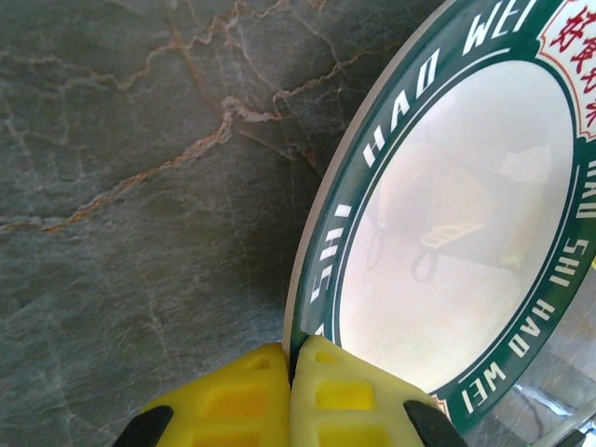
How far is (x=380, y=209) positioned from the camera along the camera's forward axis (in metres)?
0.104

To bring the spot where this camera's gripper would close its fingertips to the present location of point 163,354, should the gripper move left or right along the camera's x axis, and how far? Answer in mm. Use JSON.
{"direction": "left", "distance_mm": 32}

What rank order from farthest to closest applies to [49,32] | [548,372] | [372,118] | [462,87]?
[548,372], [462,87], [372,118], [49,32]

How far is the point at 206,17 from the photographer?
68mm

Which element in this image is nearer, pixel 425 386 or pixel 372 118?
pixel 372 118

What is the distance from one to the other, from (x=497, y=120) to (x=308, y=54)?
74mm

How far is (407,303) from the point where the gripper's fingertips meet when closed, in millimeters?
54

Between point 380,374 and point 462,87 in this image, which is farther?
point 462,87

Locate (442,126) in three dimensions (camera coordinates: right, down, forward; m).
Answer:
(0.044, -0.029, 0.106)

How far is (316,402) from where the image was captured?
63 millimetres

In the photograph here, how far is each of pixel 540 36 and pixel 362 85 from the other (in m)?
0.061

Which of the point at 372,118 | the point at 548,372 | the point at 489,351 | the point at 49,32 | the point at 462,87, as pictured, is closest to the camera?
the point at 49,32

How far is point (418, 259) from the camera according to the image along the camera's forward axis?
0.409ft

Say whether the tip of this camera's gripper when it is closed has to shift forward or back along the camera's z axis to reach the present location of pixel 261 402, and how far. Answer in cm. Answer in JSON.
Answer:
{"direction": "back", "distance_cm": 2.8}

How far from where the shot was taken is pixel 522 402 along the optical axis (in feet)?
0.896

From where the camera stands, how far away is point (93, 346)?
0.077 metres

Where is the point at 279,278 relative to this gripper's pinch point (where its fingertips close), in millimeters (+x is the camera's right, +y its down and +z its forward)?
(-5, -20, 6)

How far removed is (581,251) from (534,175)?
63mm

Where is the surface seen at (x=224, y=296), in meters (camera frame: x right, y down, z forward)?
(-0.017, 0.018, 0.092)

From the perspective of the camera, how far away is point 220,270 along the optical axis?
8.8cm

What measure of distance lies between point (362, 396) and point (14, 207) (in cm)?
7.0

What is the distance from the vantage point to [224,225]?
0.085 metres

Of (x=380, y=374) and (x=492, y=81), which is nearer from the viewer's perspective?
(x=380, y=374)

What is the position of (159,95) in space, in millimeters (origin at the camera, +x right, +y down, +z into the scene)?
(-25, -24, 68)

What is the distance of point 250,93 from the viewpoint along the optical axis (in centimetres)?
7.8

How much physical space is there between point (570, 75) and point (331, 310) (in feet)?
0.384

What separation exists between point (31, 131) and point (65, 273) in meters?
0.027
